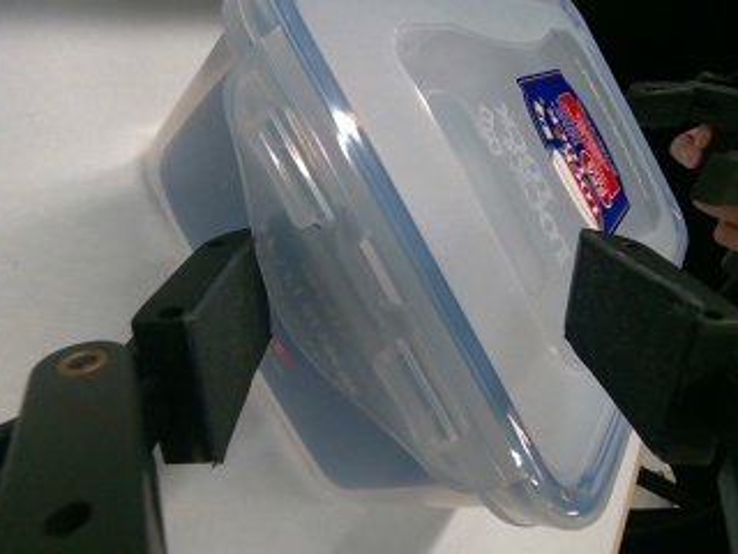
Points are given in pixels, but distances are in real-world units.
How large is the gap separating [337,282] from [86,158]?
0.078 meters

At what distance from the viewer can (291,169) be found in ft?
0.292

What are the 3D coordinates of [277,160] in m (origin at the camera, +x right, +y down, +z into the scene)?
(-0.016, -0.021, 0.090)

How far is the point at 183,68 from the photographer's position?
0.503ft

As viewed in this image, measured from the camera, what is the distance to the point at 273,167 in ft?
0.298

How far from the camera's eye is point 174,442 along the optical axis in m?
0.070

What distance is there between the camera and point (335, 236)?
0.089 meters

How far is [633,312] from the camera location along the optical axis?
7.8 centimetres

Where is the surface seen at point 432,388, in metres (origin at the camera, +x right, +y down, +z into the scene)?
(0.012, 0.020, 0.091)

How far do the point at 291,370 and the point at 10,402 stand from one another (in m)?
0.056

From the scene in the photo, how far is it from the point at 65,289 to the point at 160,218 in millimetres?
31

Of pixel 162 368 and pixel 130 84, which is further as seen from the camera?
pixel 130 84

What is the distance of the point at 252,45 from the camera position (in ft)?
0.285

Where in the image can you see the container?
(439, 174)

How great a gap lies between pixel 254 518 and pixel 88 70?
123mm

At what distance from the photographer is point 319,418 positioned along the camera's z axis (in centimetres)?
12.6

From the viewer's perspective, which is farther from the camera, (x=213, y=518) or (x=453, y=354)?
(x=213, y=518)

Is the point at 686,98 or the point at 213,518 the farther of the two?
the point at 686,98
